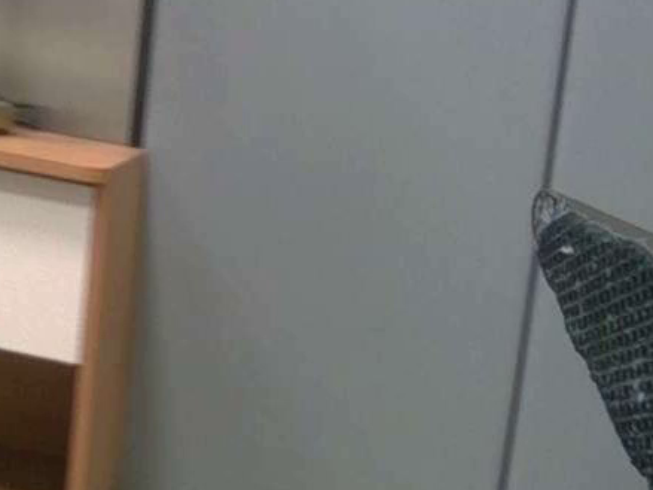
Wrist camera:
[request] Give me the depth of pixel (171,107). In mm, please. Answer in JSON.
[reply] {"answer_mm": 949}
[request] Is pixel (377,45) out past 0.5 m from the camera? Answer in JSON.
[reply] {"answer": true}
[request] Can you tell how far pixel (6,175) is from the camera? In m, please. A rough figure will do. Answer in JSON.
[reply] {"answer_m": 0.66}
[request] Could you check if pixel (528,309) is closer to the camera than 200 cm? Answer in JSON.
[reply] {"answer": true}
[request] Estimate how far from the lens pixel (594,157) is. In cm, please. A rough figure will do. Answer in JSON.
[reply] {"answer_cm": 97}
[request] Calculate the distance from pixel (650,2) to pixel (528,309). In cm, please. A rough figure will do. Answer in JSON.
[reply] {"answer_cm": 31}
